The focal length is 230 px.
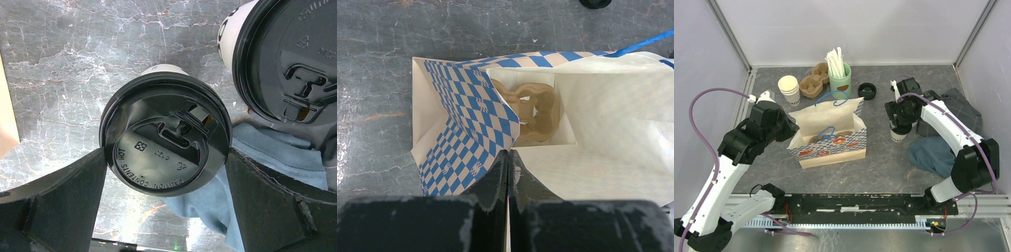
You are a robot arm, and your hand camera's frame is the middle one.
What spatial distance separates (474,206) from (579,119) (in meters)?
0.37

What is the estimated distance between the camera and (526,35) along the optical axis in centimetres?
43.8

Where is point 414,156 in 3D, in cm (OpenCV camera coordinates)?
(-14.0, 4.7, 35.5)

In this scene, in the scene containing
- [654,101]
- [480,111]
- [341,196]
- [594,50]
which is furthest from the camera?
[594,50]

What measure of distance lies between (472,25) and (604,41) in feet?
1.07

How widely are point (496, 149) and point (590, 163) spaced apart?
0.21m

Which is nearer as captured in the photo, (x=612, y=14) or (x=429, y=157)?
(x=429, y=157)

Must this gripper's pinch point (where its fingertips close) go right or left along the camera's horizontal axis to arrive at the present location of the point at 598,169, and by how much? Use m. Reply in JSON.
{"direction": "right", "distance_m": 0.129}

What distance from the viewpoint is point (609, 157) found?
34.2cm

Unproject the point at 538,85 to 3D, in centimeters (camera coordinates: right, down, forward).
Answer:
(6.0, -7.3, 41.2)

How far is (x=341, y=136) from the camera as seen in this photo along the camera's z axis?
1.065 ft

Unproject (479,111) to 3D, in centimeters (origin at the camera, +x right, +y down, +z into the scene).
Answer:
(-2.1, -1.2, 19.0)

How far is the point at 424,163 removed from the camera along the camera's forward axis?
31.5 centimetres

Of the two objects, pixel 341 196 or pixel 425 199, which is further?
pixel 341 196

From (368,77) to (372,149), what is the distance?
10.5cm

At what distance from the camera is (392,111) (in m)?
0.35

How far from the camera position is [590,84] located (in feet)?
1.14

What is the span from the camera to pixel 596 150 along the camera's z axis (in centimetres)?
36.4

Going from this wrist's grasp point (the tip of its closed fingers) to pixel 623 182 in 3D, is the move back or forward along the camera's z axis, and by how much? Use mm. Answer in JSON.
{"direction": "forward", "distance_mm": 128}

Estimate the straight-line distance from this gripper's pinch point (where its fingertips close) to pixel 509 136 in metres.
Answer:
0.01

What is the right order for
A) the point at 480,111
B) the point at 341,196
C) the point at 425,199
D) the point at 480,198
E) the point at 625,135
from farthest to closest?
the point at 341,196 > the point at 625,135 > the point at 480,111 > the point at 480,198 > the point at 425,199

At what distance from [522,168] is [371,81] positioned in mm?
314

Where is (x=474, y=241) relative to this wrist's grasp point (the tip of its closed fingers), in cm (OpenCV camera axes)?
(-0.7, -0.1, -11.3)

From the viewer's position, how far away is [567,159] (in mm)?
362

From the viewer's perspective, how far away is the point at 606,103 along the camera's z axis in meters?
0.32

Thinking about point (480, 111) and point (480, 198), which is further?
point (480, 111)
